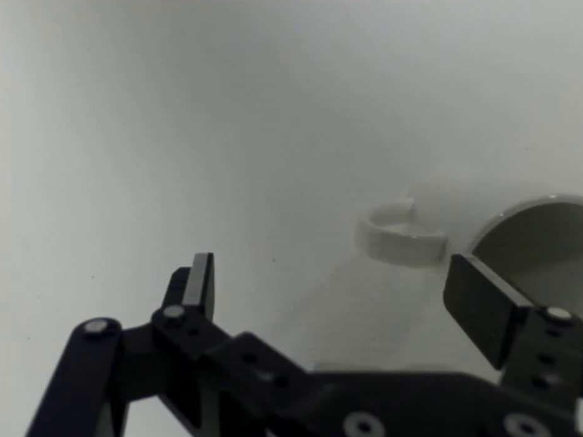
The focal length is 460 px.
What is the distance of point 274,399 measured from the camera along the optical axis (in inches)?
3.19

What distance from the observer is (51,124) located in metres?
0.267

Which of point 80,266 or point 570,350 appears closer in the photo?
point 570,350

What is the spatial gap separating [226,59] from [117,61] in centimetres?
6.4

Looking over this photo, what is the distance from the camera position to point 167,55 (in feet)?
0.850

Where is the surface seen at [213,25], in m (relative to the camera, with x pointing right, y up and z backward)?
(-0.044, 0.110, -0.256)

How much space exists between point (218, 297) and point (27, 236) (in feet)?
0.440

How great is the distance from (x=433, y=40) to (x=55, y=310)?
299 millimetres

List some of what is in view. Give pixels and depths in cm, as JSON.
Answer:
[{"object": "looped handle", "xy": [403, 250], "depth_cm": 30.1}]

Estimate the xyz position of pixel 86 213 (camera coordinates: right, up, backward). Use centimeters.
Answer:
(-13.4, 0.3, -28.6)

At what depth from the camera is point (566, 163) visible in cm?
29.4

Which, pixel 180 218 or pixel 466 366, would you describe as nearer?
pixel 180 218

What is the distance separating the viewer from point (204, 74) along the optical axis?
0.864 ft

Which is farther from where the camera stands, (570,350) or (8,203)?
(8,203)

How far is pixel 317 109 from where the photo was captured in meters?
0.274

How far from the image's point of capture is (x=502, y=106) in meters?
0.280

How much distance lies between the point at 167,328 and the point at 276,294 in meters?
0.207

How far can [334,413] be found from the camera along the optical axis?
0.075m
